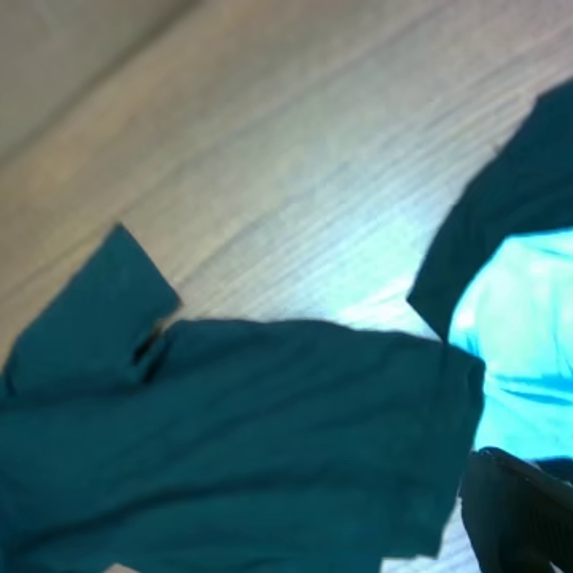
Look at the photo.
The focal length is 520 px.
> How far left or right of the fingertips is the cloth at (212, 444)?
1 centimeter left
> How far in front of the tool tip does the cloth at (212, 444) sit along the approach axis, ignoring sideways offset?
32 centimeters
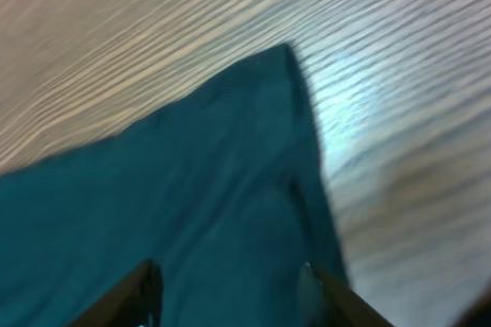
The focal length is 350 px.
> How far left or right of the fingertips is the dark cloth at (193, 192)?
2 centimeters left
> How far in front of the tool tip does the dark cloth at (193, 192) sit along the approach axis, ignoring sideways offset?
11 centimeters
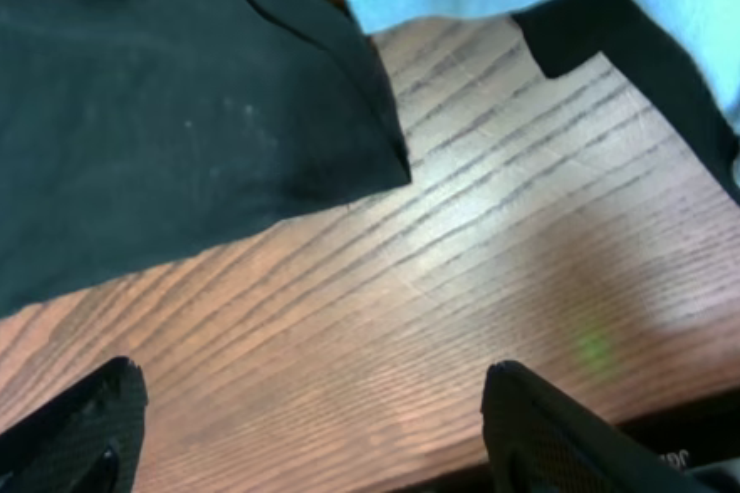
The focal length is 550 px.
> How far left or right of the fingertips is the black garment at (84, 93)?
7 centimeters left
> How far in front of the tool tip does the black garment at (84, 93) sit along the approach axis, ignoring sideways offset?
10 centimeters
